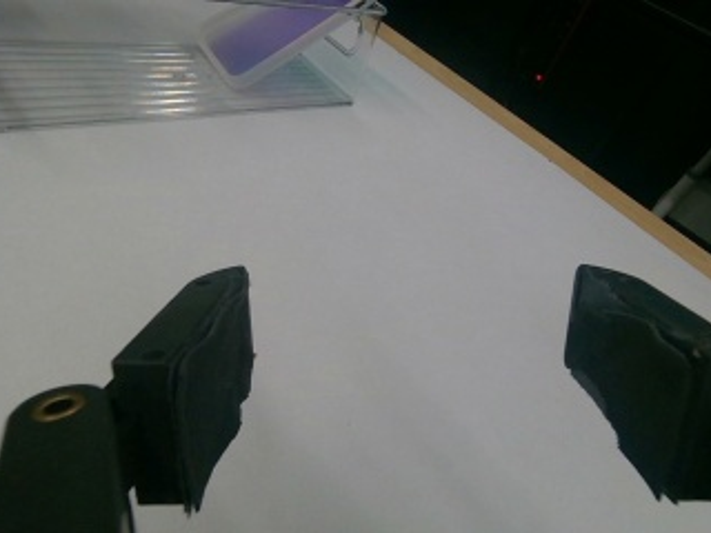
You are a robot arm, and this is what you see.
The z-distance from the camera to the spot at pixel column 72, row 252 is eight inches.
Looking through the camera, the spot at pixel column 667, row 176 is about fifty-eight inches away.
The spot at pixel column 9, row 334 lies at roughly seven inches from the camera.
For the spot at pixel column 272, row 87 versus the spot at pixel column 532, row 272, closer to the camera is the spot at pixel column 532, row 272.
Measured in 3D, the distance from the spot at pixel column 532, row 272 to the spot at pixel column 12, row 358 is ten inches.
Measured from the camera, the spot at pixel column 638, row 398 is three inches away.
